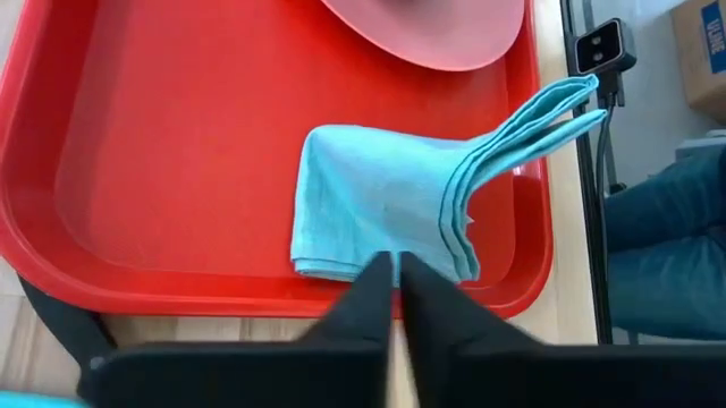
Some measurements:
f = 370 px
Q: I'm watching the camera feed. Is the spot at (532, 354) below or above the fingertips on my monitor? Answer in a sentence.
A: In the image, the spot at (532, 354) is below the fingertips.
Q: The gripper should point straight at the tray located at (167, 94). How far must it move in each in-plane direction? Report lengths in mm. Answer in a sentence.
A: To point right at the tray, I need to shift 123 mm left and 45 mm up.
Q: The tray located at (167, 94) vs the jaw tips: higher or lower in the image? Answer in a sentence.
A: The tray located at (167, 94) is higher in the image.
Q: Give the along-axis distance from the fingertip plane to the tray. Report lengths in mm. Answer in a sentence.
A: For the fingertips to be even with the tray, the arm must advance 120 mm.
